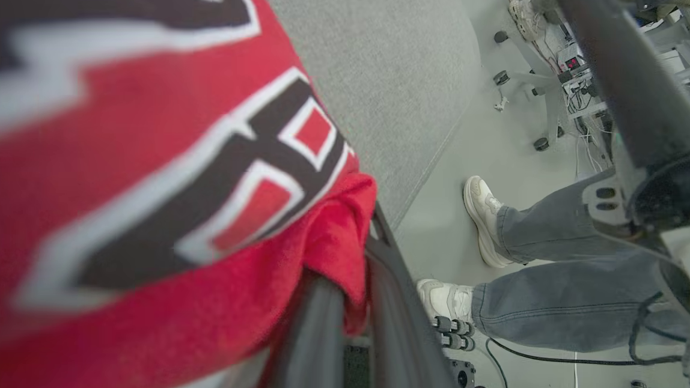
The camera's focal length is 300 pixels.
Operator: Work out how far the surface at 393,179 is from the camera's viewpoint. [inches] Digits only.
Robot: 7.8
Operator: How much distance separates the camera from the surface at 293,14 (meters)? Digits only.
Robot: 0.165
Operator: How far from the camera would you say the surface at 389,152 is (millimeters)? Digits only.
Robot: 200
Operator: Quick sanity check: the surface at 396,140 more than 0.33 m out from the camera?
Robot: no
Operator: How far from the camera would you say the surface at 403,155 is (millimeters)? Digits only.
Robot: 210
